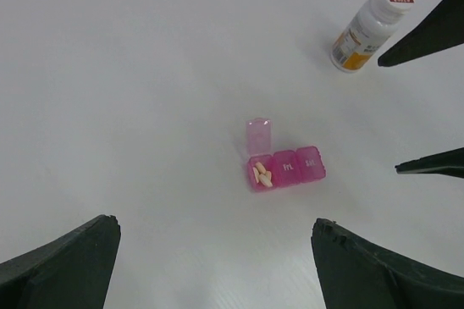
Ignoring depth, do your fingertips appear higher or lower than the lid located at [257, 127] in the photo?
lower

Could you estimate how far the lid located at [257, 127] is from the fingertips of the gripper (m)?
0.223 m

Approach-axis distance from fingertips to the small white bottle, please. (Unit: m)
0.299 m

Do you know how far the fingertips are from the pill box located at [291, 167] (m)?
0.236 m

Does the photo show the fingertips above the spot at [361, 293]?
yes

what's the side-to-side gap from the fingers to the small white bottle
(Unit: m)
right: 0.182 m

